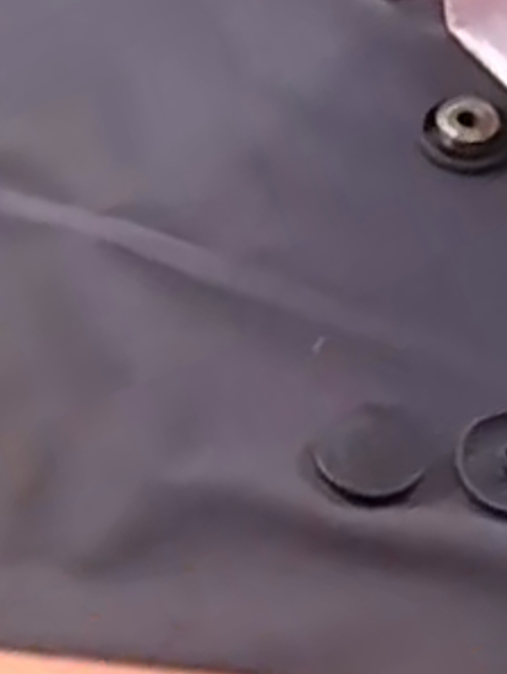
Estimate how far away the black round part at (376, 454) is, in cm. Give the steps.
Edges: (309, 454), (429, 454)
Actual size ~ 3.6 cm
Size in the image = 429 - 309 = 120 px
Focal length ~ 1410 px
Depth = focal length * actual size / size in the image = 1410 * 3.6 / 120 = 42.3 cm
